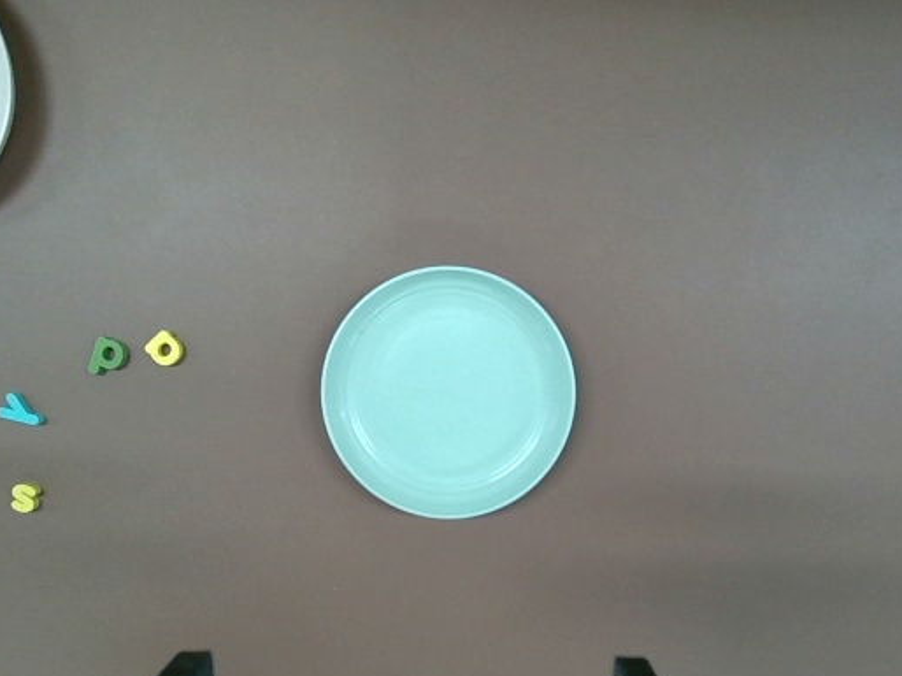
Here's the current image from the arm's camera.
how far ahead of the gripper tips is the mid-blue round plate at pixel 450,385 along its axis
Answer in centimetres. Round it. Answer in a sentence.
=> The mid-blue round plate at pixel 450,385 lies ahead of the gripper tips, along the gripper axis, by 40cm.
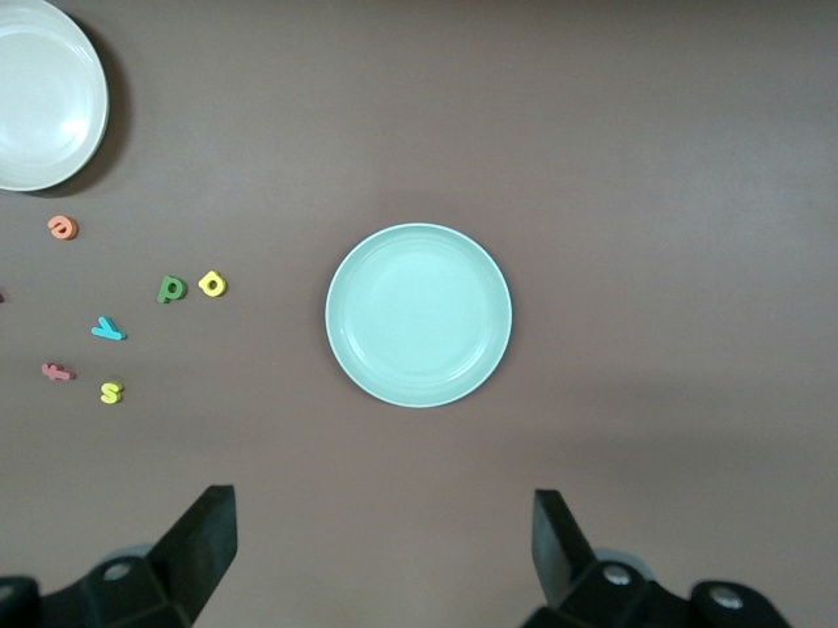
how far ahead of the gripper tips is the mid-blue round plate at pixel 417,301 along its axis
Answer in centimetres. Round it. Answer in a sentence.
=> The mid-blue round plate at pixel 417,301 lies ahead of the gripper tips, along the gripper axis, by 40cm.
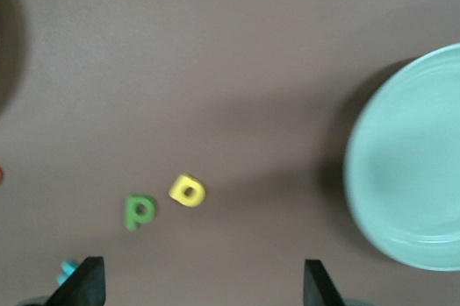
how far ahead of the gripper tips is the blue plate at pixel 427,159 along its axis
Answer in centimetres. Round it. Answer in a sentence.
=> The blue plate at pixel 427,159 lies ahead of the gripper tips, along the gripper axis, by 14cm.
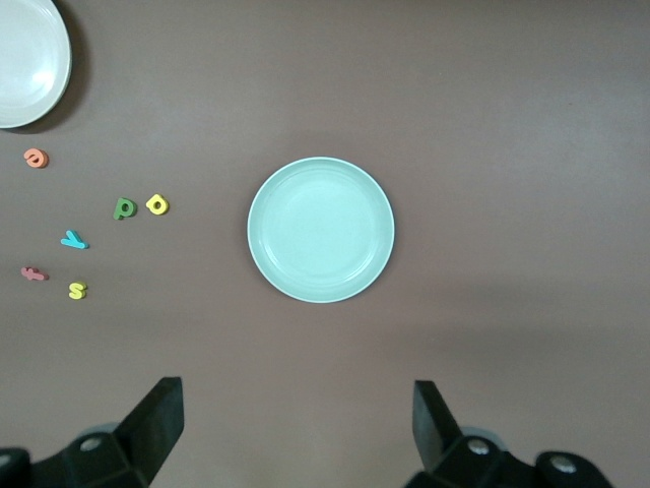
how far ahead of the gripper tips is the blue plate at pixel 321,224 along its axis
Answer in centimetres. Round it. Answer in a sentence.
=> The blue plate at pixel 321,224 lies ahead of the gripper tips, along the gripper axis, by 40cm.
